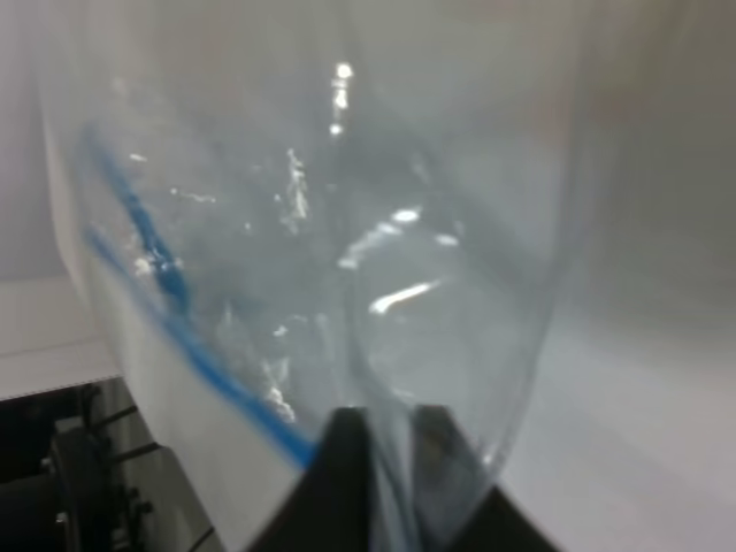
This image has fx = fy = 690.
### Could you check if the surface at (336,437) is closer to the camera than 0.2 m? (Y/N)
Y.

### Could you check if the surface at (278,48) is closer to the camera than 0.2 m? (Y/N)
N.

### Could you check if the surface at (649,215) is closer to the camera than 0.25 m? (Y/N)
Y.

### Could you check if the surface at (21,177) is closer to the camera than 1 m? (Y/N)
Y.

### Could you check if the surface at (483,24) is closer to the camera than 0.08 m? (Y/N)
N.

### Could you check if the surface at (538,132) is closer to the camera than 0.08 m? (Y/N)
N.

